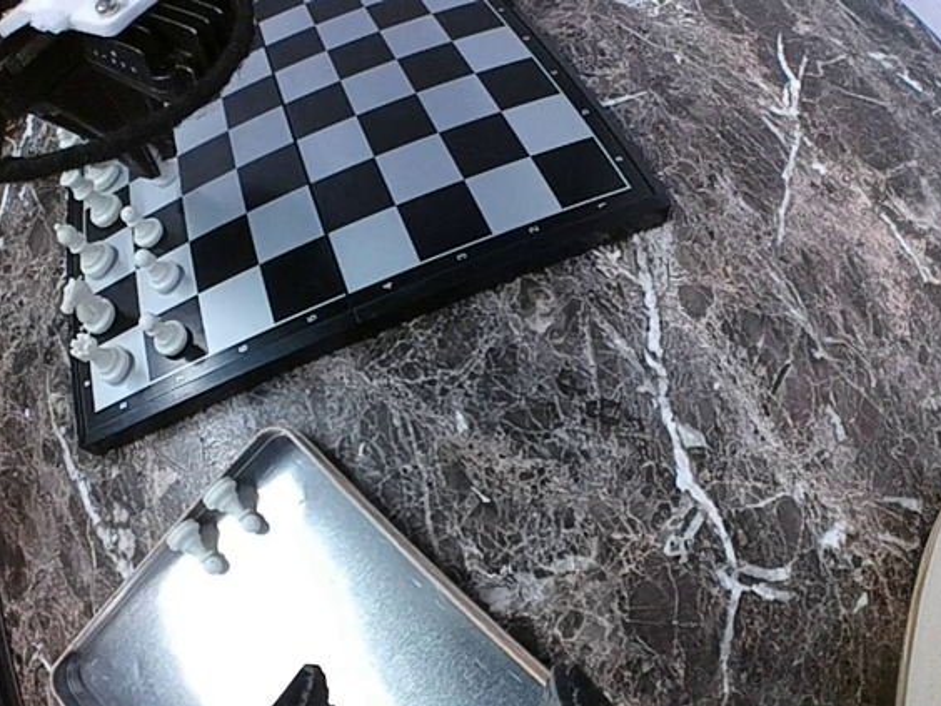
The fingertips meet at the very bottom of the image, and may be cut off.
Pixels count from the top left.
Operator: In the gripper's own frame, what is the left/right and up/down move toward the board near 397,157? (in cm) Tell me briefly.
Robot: It's 1.9 cm left and 8.2 cm up.
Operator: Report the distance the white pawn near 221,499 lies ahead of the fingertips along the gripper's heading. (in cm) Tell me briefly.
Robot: 11.1 cm ahead.
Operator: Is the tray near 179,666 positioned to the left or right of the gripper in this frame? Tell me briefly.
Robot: Pretty sure it's left.
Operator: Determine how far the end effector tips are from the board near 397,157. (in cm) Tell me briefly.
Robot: I estimate 22.1 cm.
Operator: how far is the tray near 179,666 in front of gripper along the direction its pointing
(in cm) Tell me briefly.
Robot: Around 7.5 cm forward.
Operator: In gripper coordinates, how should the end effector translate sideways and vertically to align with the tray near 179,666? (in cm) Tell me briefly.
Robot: You'd move 10.8 cm left and 10.1 cm down.
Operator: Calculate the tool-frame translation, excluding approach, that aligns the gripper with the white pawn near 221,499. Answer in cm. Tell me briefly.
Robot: Move 8.5 cm left and 3.8 cm down.
